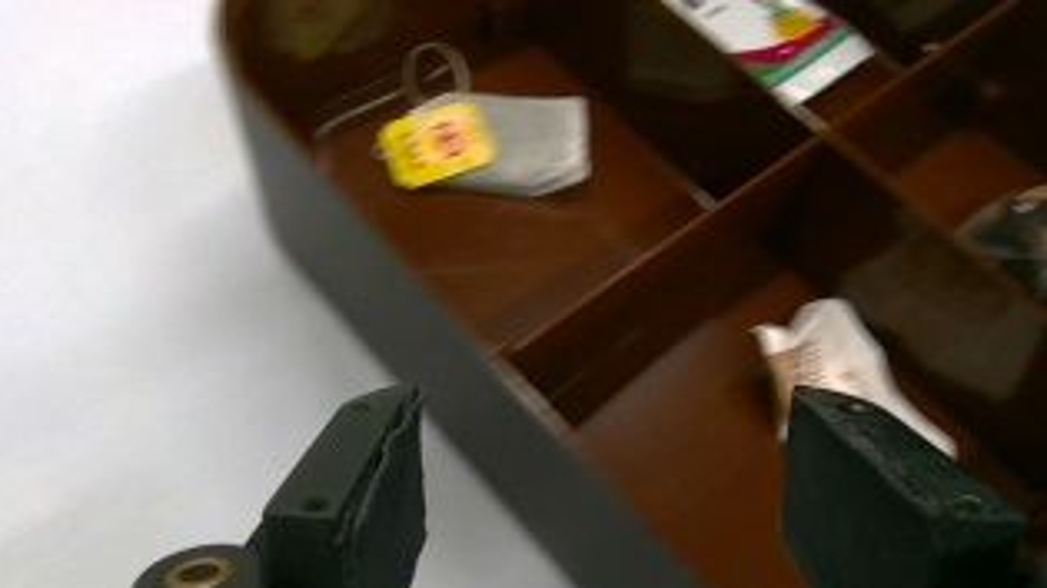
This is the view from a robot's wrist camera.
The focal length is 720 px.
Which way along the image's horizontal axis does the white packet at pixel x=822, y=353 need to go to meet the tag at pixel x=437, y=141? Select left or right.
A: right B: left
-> B
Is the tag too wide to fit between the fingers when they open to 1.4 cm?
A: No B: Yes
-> B
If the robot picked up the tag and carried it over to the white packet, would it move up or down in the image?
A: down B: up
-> A
